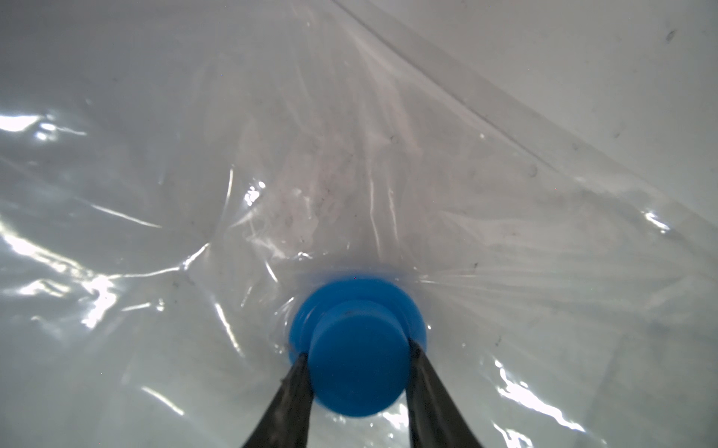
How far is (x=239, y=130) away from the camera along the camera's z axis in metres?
0.097

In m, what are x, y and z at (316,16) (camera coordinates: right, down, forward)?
(-0.016, -0.075, 0.100)

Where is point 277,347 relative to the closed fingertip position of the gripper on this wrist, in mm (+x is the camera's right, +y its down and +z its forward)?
(-32, -2, 5)

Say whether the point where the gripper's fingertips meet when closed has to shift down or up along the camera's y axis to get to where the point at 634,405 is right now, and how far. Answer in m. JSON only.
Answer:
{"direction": "down", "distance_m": 0.032}

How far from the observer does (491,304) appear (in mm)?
110

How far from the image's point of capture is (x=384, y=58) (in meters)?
0.103

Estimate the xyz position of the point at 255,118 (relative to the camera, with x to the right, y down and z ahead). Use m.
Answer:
(-0.040, -0.037, 0.098)

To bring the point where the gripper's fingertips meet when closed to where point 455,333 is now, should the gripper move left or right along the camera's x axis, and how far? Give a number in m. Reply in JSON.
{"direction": "right", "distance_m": 0.042}

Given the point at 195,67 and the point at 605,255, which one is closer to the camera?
the point at 195,67

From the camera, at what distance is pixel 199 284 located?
97 mm

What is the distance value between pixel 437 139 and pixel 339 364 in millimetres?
89

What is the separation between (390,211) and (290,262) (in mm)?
45

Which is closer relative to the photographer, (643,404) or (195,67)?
(195,67)

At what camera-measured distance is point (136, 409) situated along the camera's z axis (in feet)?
0.312

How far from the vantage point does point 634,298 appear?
4.63 inches

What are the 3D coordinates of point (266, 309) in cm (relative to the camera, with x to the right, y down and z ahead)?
(-3.6, 3.3, 10.0)

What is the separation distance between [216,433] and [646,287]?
19.8cm

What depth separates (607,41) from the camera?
0.374 feet

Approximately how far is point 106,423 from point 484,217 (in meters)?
0.166

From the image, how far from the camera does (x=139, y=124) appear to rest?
93 millimetres

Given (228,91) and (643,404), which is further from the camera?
(643,404)

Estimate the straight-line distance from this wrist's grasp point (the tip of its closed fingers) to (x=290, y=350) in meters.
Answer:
0.027

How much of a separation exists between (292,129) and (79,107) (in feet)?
0.250

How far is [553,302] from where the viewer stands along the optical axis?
0.371ft

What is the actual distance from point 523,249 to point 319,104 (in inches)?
4.12
